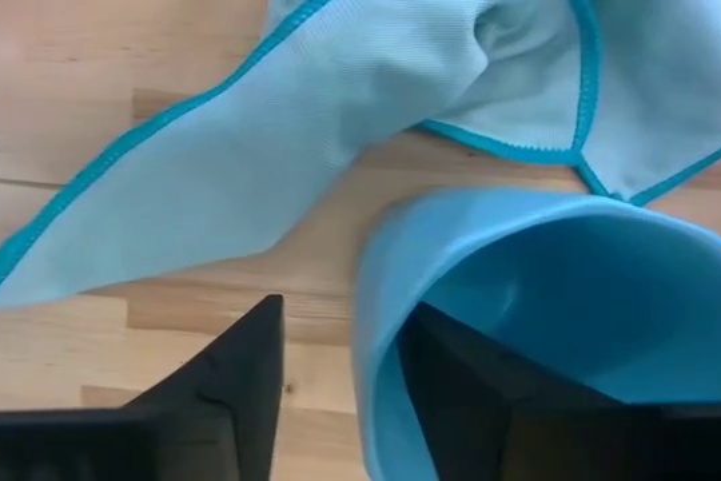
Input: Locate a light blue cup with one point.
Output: (525, 294)
